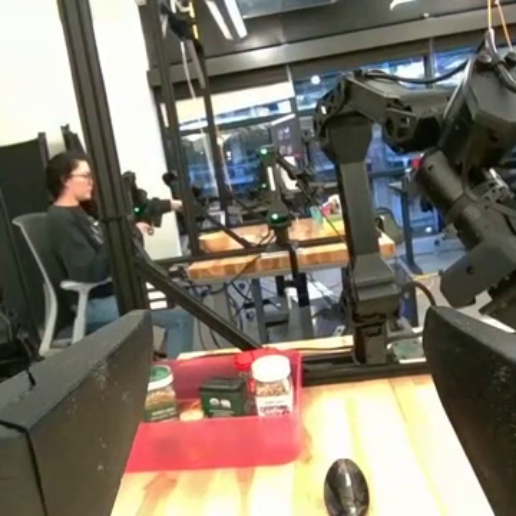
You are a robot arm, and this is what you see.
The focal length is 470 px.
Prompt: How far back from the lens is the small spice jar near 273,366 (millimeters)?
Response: 561 millimeters

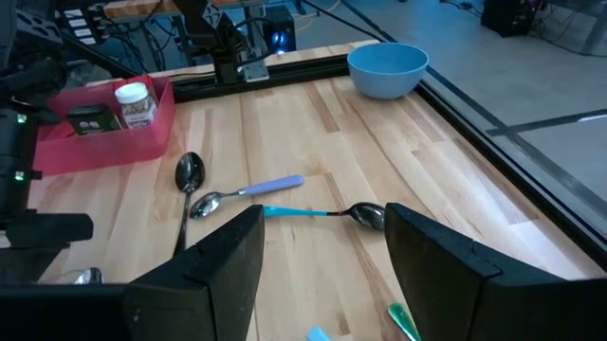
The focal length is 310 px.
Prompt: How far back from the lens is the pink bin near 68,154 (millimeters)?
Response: 476 millimeters

